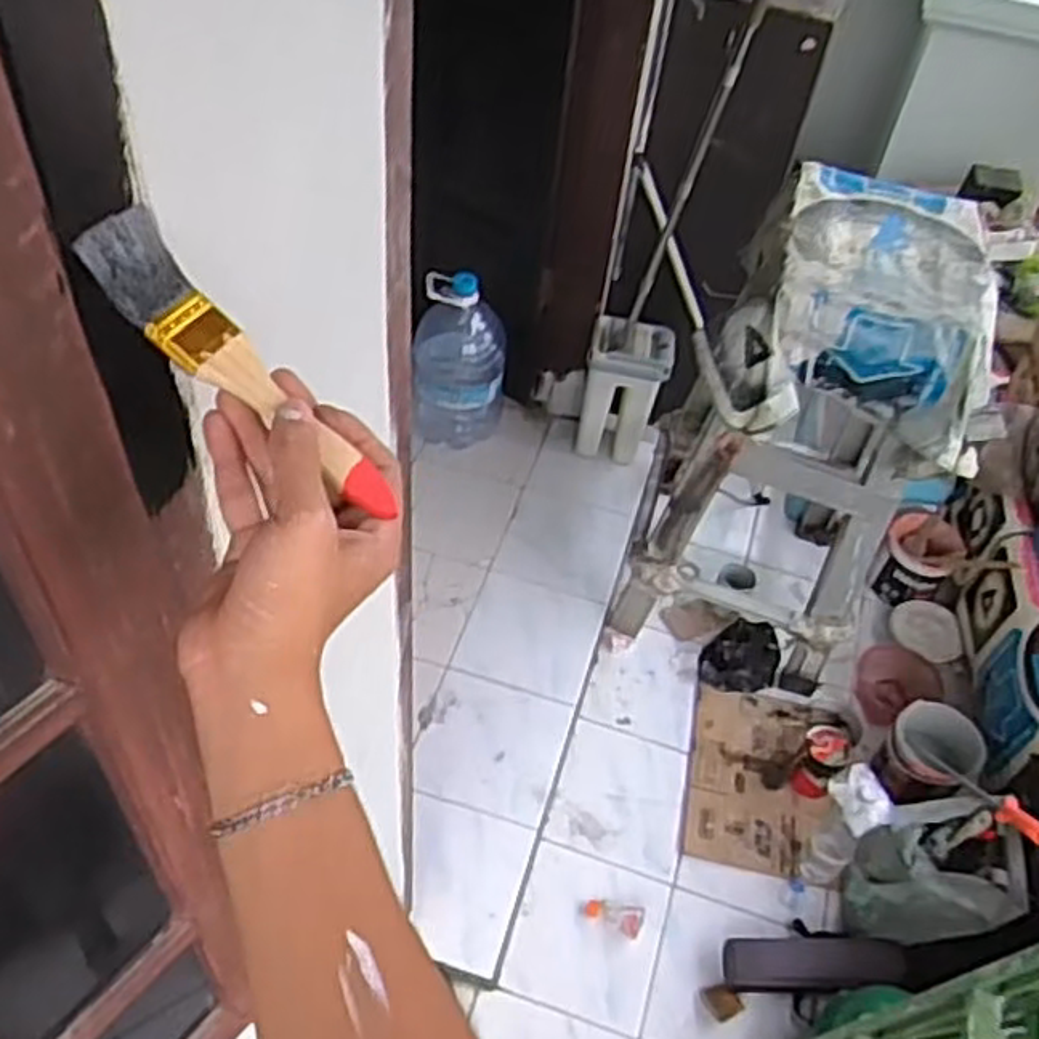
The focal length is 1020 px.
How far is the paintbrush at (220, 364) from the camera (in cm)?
43.9
